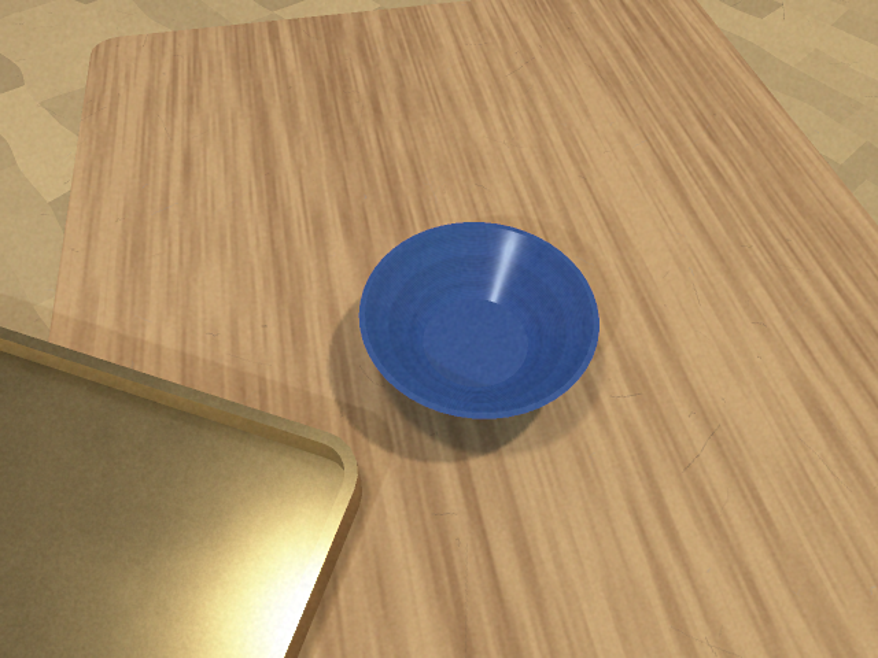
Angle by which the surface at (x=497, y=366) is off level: 0°
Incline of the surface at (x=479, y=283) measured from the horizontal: 43°
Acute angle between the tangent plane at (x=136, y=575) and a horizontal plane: 0°
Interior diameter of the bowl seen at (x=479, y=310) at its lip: 4 inches
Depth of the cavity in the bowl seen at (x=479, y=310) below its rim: 1 inch
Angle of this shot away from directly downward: 34°
